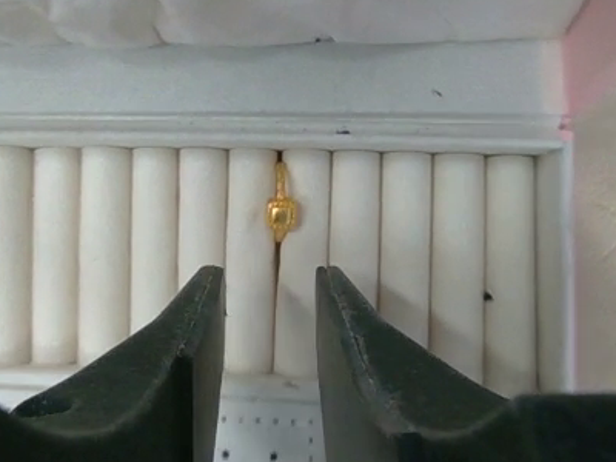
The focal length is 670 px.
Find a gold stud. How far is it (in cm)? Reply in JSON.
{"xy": [284, 208], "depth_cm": 17.0}
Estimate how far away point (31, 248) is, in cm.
18.2
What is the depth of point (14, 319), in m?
0.18
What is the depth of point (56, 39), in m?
0.15
